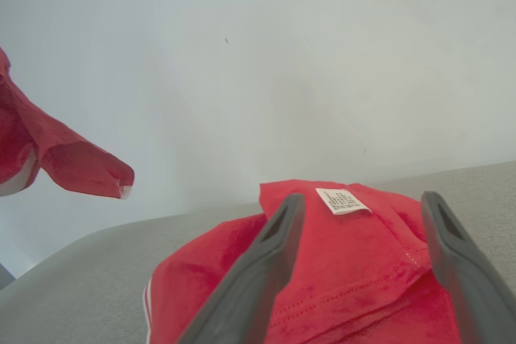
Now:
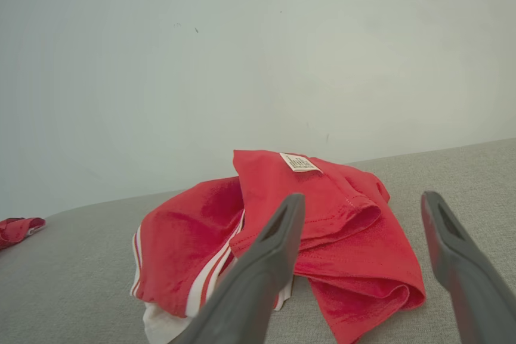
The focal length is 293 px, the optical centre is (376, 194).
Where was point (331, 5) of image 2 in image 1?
[370, 3]
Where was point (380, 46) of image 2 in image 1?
[425, 46]
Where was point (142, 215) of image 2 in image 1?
[170, 243]
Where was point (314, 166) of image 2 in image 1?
[360, 203]
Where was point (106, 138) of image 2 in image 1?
[142, 155]
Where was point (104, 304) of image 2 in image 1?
out of view
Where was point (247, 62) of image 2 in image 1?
[279, 72]
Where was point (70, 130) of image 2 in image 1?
[108, 148]
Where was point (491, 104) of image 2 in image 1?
out of view
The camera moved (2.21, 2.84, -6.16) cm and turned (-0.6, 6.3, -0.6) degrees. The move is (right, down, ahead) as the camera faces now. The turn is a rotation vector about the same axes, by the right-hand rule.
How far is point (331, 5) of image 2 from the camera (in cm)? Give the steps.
Match in image 1: (370, 3)
Lens distortion: small
Without the rotation = (370, 3) rotated by (0.6, -6.3, 0.6) degrees = (339, -3)
Parallax in x = 339 - 331 = 8 px, too small to triangulate
Estimated depth: about 50.9 cm
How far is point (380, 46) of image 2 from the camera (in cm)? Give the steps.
Match in image 1: (425, 46)
Lens distortion: small
Without the rotation = (425, 46) rotated by (0.6, -6.3, 0.6) degrees = (394, 44)
Parallax in x = 394 - 380 = 14 px
Pixels from centre = 394 - 376 = 18 px
Depth = (focal length * move right - pixels from centre * move ahead) / parallax = (293 * 2.21 - 18 * (-6.16)) / 14 = (647.53 - (-110.88)) / 14 = 758.41 / 14 = 54.2 cm
